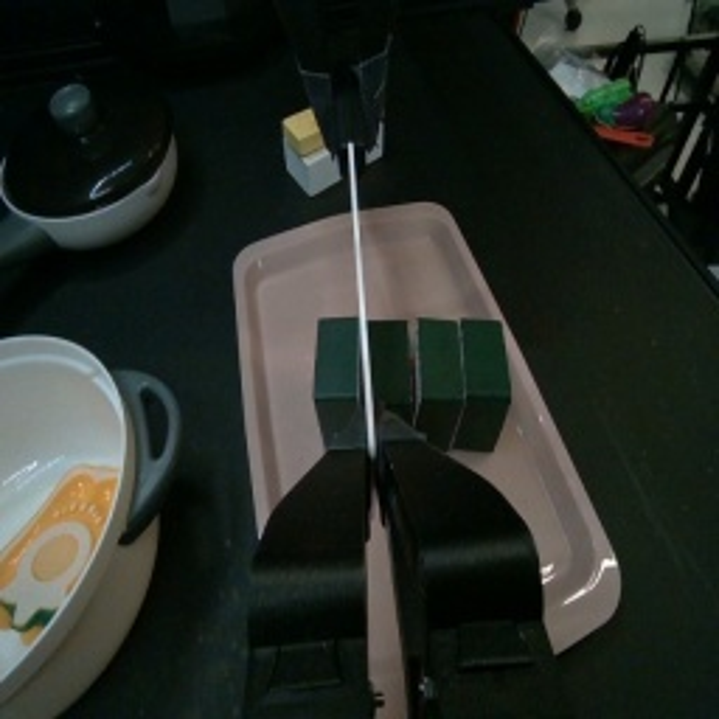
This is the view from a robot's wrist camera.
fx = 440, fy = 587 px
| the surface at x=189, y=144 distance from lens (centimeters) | 39.0 |
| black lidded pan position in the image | x=85, y=155 |
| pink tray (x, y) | x=549, y=492 |
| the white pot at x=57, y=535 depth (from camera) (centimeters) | 19.6 |
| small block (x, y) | x=310, y=147 |
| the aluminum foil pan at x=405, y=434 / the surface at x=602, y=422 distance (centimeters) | Can't see any aluminum foil pan |
